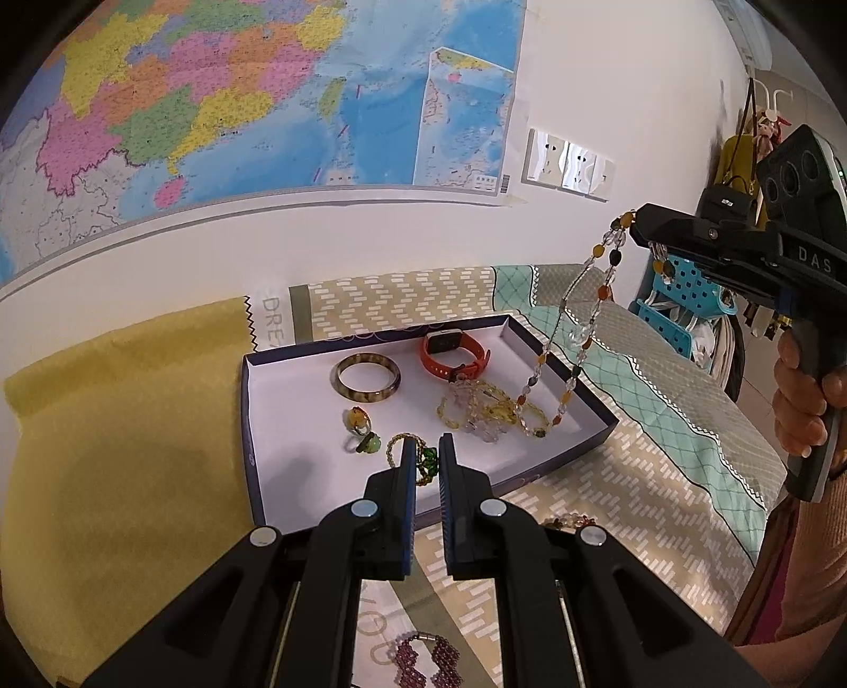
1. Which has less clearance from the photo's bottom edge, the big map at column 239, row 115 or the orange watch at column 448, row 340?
the orange watch
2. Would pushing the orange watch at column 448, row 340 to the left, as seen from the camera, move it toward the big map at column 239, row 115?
yes
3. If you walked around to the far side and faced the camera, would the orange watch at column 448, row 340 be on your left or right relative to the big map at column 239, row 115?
left
